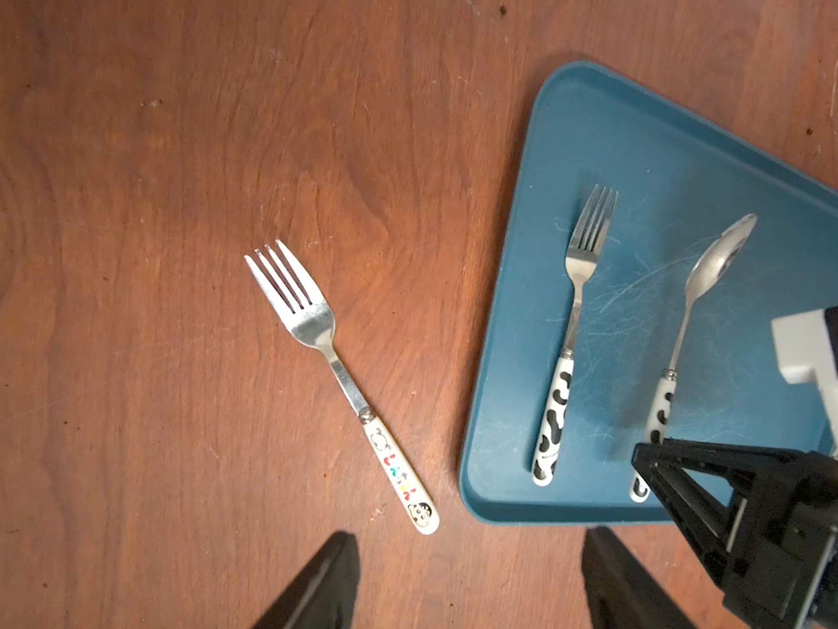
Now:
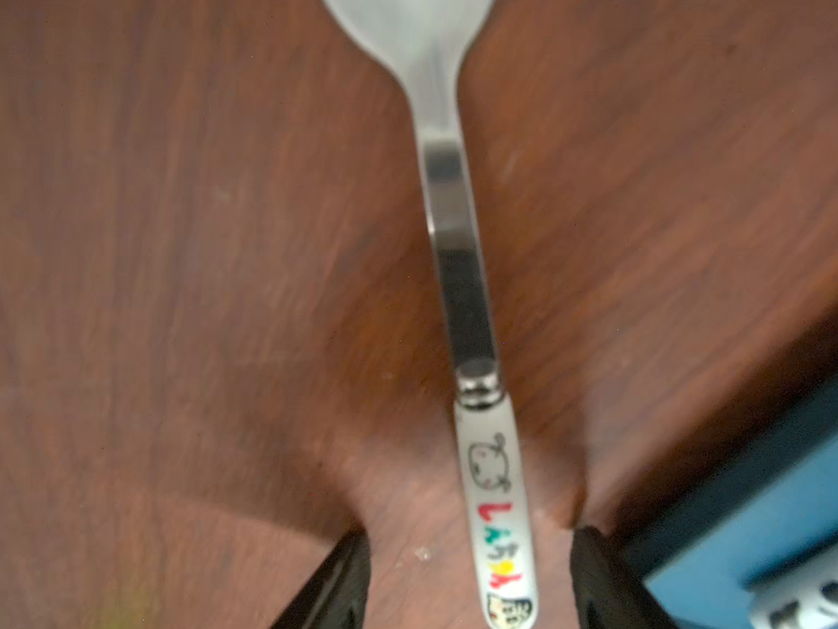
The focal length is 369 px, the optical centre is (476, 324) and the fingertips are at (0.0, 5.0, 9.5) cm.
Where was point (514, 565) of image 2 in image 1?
[409, 483]
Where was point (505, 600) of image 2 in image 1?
[415, 505]
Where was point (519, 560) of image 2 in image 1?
[410, 480]
